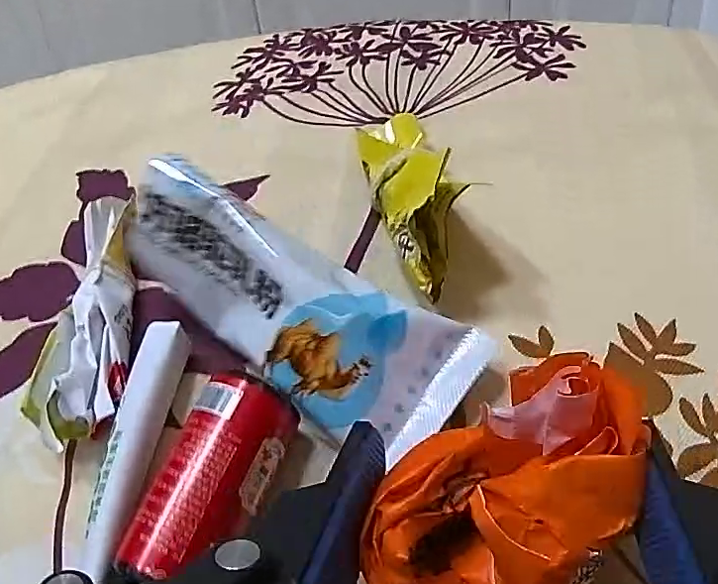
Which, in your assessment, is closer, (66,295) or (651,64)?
(66,295)

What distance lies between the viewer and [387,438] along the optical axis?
12.8 centimetres

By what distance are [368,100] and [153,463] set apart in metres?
0.166

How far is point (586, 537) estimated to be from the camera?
8.8cm

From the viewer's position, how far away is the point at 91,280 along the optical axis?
17.4 centimetres

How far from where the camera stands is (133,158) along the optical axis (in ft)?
0.815

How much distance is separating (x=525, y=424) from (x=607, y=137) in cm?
14.5

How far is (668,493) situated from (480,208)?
0.121 m

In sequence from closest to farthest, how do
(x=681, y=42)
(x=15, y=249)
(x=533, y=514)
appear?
(x=533, y=514), (x=15, y=249), (x=681, y=42)

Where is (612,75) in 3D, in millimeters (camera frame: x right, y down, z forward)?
(104, -93, 231)

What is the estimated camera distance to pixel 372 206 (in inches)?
7.82

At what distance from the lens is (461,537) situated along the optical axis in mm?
98

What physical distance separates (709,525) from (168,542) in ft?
0.331

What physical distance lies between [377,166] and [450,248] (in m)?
0.040

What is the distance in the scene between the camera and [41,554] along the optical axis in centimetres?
13.6

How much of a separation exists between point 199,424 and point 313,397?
2.7cm

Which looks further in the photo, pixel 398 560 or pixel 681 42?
pixel 681 42

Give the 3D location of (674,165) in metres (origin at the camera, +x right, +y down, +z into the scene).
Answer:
(0.108, -0.045, 0.188)

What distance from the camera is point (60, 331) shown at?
0.526 ft

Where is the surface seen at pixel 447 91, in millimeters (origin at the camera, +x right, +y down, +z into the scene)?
(34, -82, 238)

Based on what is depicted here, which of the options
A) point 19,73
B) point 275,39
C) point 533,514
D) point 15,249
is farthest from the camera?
point 19,73

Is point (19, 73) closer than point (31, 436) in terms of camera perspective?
No

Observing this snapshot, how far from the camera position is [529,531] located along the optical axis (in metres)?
0.088
